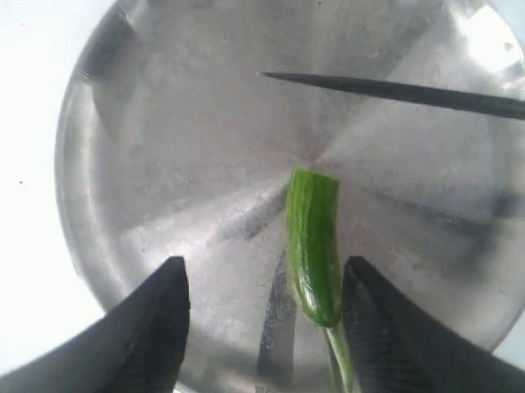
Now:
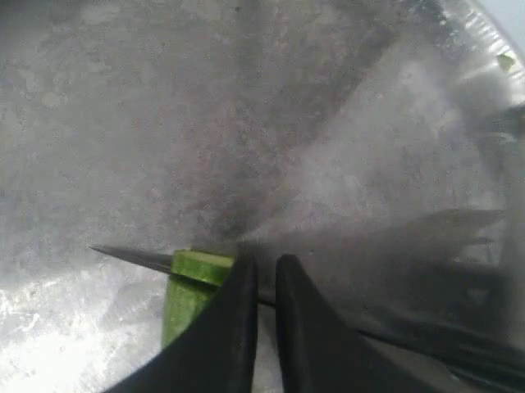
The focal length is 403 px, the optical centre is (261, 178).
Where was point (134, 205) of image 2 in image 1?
[246, 136]
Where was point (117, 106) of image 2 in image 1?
[236, 69]
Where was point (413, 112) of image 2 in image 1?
[440, 82]
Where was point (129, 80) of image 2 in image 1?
[244, 53]
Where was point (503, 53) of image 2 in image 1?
[506, 41]
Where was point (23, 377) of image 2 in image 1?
[176, 240]
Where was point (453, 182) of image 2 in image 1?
[466, 132]
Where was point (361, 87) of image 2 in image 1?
[404, 63]
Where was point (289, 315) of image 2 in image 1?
on the gripper
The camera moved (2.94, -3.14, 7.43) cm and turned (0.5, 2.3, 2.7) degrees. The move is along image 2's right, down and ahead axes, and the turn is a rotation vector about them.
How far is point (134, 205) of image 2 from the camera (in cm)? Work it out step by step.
In image 1: (246, 136)
Lens distortion: small
With the camera's turn undone = (246, 136) rotated by (-0.5, -2.3, -2.7) degrees = (228, 141)
Shift in x = 228 - 134 = 94 px
Pixels from centre = 228 - 261 = -33 px
Depth = (focal length * move right - pixels from centre * move ahead) / shift = (403 * 2.94 - (-33) * 7.43) / 94 = (1184.82 - (-245.19)) / 94 = 1430.01 / 94 = 15.2 cm
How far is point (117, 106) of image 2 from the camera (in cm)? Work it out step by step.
In image 1: (236, 69)
Lens distortion: small
With the camera's turn undone = (236, 69) rotated by (-0.5, -2.3, -2.7) degrees = (215, 74)
Shift in x = 215 - 117 = 98 px
Pixels from centre = 215 - 261 = -46 px
Depth = (focal length * move right - pixels from centre * move ahead) / shift = (403 * 2.94 - (-46) * 7.43) / 98 = (1184.82 - (-341.78)) / 98 = 1526.6 / 98 = 15.6 cm
